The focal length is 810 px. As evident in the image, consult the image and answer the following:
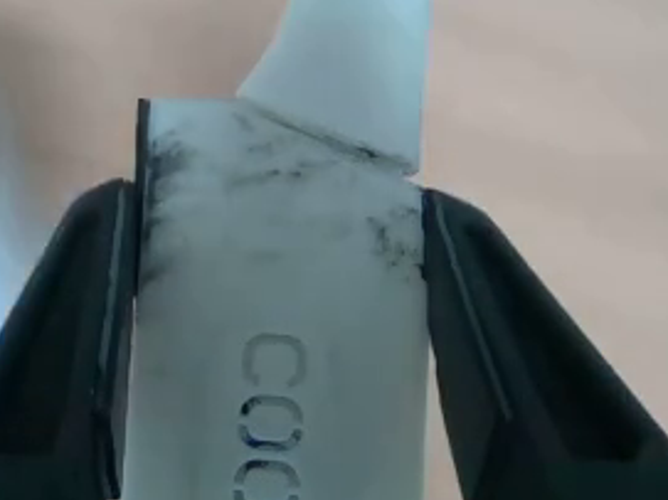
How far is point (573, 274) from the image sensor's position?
0.51m

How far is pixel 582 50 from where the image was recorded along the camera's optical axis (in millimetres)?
602

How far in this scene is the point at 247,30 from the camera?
56.9cm

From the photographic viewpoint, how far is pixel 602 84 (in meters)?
0.59

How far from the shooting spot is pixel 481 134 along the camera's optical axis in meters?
0.55

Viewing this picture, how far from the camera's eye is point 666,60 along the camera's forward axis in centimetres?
60.3

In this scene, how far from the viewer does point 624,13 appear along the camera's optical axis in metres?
0.62

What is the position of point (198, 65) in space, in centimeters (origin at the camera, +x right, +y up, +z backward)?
(-9.5, 12.8, -55.1)

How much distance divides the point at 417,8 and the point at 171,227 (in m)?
0.06

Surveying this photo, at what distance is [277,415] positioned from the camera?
0.12 meters

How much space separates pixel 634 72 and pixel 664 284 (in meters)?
0.17

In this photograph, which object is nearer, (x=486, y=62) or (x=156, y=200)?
(x=156, y=200)

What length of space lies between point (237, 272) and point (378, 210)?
26 millimetres

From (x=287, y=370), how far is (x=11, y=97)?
0.47m

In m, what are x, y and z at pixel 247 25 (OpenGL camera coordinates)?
(-0.063, 0.160, -0.571)

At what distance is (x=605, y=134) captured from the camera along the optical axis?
0.57 metres

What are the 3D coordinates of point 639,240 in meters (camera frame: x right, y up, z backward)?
(0.183, 0.006, -0.524)

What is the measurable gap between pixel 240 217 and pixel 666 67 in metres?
0.54
